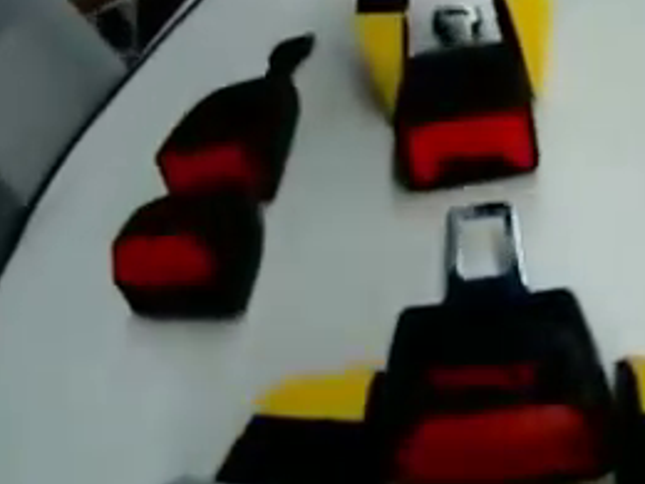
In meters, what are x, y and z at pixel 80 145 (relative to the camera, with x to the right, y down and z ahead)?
(-0.170, -0.055, 0.329)

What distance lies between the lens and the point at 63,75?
0.371 metres

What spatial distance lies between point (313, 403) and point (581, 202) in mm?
119

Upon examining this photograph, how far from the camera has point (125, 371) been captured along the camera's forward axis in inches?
7.14

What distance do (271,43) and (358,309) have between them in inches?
9.44

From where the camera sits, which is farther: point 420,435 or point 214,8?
point 214,8

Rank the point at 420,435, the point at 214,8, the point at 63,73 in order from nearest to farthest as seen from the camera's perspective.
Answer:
the point at 420,435, the point at 63,73, the point at 214,8

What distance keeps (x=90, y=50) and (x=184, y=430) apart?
35.4cm

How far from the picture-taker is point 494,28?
26.3cm

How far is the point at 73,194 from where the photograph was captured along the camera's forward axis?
284mm

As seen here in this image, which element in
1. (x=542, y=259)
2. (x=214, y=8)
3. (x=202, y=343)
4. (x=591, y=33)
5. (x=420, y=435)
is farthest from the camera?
(x=214, y=8)

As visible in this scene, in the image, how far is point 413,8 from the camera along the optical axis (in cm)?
31.7

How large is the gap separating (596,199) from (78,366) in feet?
0.675

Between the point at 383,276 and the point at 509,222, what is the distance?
0.045 metres

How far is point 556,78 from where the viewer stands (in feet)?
0.709

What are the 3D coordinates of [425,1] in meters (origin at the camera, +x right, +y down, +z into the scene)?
(0.065, -0.162, 0.323)

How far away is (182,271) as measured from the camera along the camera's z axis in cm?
16.6

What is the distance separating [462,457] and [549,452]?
1.8cm

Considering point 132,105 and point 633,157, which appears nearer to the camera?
point 633,157

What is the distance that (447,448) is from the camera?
10.2 centimetres

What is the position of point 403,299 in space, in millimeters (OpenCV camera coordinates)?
(25, 18, 163)

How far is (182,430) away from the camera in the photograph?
157mm

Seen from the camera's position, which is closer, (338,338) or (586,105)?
(338,338)
